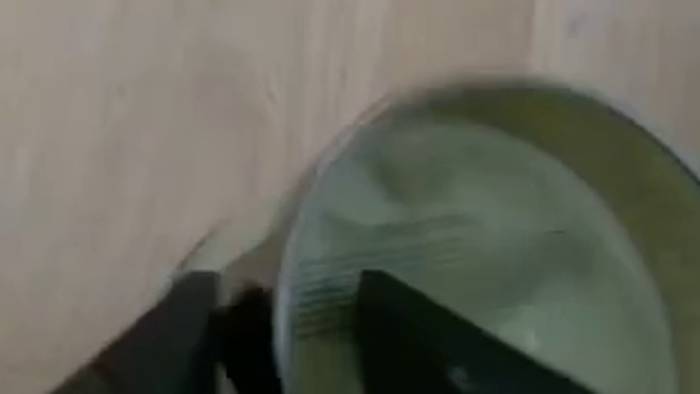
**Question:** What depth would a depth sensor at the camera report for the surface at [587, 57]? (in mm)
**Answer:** 237 millimeters.

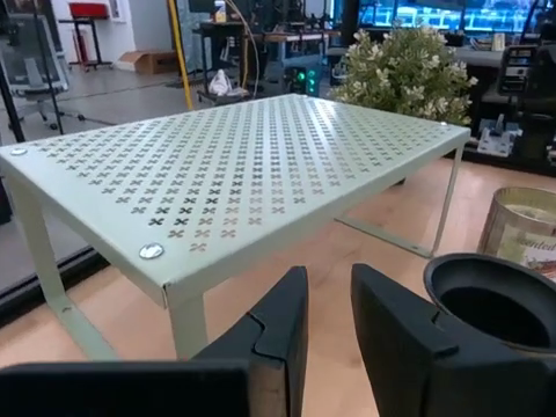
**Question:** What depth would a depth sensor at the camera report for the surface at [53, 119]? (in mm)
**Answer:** 3533 millimeters.

